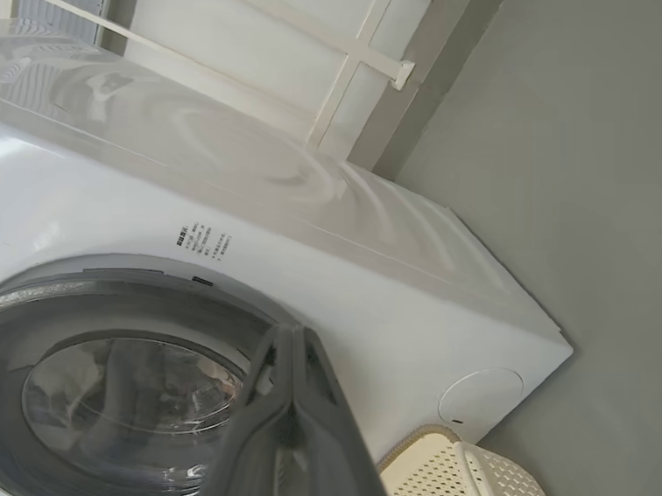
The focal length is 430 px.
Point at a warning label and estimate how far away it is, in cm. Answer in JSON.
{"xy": [206, 241], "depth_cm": 39.3}
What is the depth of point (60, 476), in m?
0.56
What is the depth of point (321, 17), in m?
1.01
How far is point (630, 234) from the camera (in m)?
0.49
